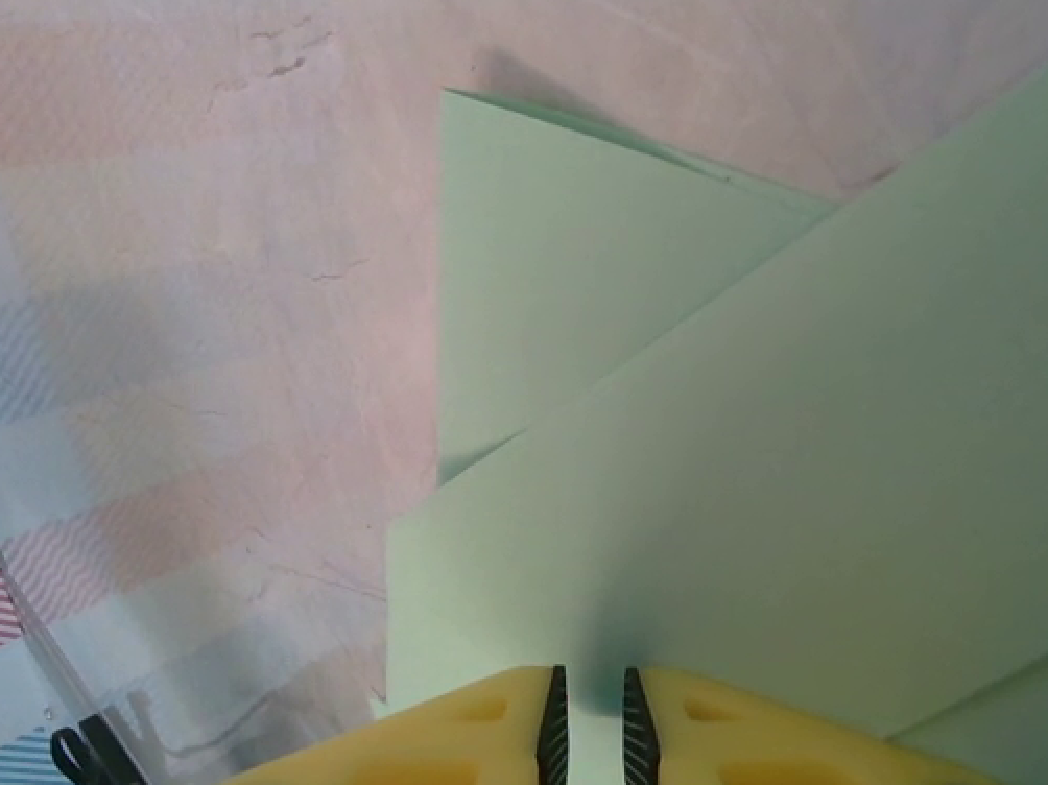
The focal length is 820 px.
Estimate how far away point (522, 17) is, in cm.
7.4
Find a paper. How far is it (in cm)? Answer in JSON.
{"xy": [963, 426], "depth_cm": 5.8}
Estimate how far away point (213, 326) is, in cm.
15.1
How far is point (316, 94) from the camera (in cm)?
10.2
